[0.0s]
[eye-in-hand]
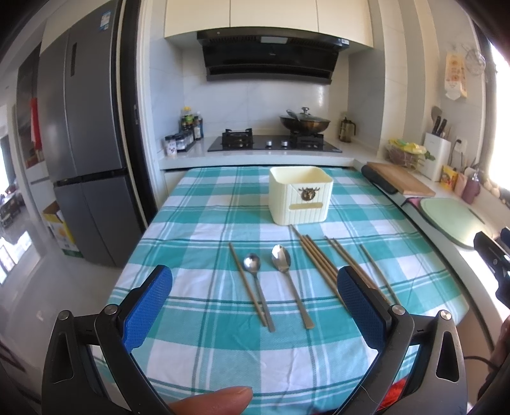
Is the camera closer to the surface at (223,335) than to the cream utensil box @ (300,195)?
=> Yes.
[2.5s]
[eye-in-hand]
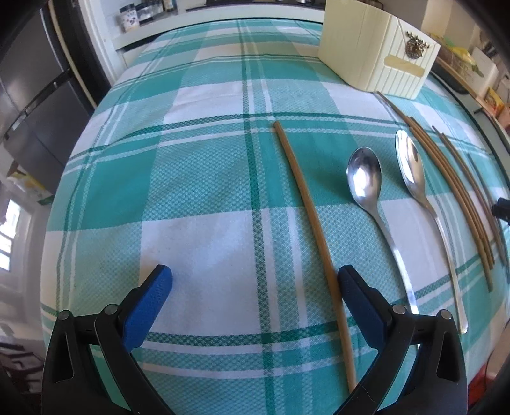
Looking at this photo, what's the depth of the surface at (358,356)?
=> 3.4 inches.
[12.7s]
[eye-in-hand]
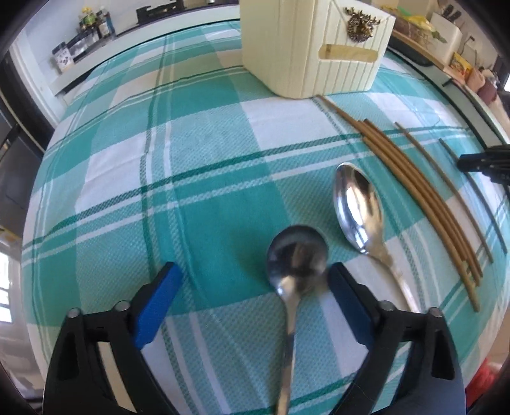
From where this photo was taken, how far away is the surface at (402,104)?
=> The depth is 7.9 inches.
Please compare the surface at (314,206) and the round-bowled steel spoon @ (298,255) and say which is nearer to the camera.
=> The round-bowled steel spoon @ (298,255) sits closer.
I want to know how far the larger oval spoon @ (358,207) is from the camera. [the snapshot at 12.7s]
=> I'd estimate 4.4 inches.
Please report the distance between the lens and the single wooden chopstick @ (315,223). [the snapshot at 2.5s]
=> The single wooden chopstick @ (315,223) sits about 4.8 inches away.
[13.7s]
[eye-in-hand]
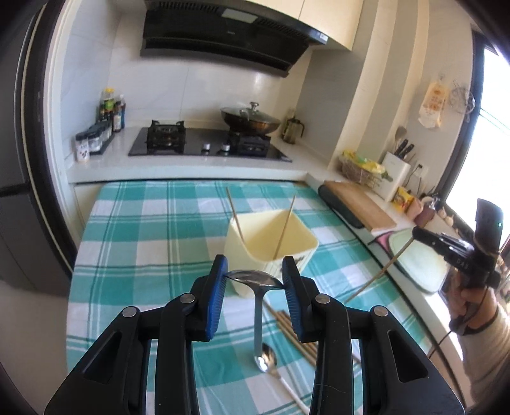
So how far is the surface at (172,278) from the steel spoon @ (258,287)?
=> 13.3 inches
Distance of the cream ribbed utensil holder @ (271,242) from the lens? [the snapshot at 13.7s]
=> Roughly 19.4 inches from the viewpoint.
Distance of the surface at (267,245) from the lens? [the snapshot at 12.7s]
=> 4.8 inches.
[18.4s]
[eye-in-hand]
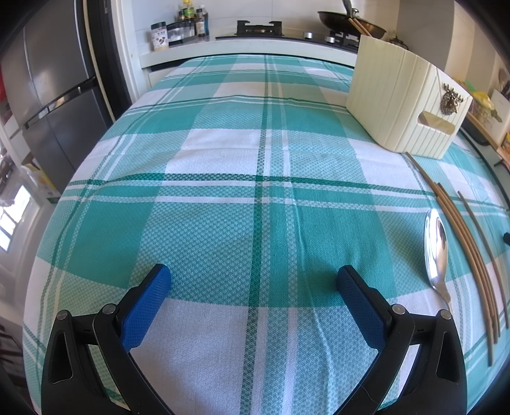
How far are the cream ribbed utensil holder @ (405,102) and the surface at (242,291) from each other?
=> Approximately 9.2 inches.
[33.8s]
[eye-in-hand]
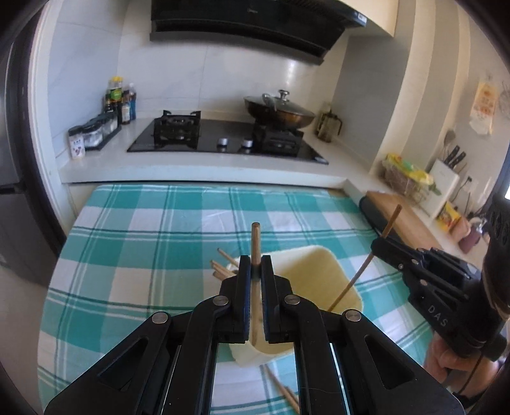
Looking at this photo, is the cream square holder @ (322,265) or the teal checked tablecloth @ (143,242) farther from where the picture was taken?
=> The teal checked tablecloth is deeper.
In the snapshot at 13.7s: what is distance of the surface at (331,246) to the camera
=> The camera is 23.3 inches from the surface at (331,246).
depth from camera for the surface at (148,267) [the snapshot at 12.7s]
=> 4.5 inches or so.
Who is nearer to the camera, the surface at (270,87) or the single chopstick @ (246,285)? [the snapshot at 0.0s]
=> the single chopstick @ (246,285)
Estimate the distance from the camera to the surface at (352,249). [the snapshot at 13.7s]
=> Close to 23.9 inches.
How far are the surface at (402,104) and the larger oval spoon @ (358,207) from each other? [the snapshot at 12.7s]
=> Estimated: 9.5 inches.
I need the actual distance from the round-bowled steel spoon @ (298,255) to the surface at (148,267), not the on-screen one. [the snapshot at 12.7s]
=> roughly 3.8 inches
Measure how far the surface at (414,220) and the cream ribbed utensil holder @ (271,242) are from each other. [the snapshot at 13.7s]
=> The distance is about 35.3 inches.
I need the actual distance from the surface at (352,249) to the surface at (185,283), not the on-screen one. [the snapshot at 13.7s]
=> It comes to 20.9 inches.
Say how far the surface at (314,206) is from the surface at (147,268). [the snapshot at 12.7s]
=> approx 4.8 inches
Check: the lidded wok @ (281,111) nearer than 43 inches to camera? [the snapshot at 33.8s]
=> Yes.
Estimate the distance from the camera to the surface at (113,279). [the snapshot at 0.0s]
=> It's about 46.9 inches away.
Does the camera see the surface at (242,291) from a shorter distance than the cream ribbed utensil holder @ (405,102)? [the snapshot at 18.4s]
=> Yes.
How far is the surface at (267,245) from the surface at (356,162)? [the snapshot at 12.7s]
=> It's about 4.1 inches.
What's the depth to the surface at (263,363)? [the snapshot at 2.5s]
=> 3.5 inches, roughly.
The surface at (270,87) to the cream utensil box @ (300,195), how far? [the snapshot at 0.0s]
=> My estimate is 44.9 inches.
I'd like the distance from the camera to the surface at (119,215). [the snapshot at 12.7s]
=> 5.1 inches from the camera.
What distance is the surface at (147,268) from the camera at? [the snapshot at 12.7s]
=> Looks like 4.5 inches.
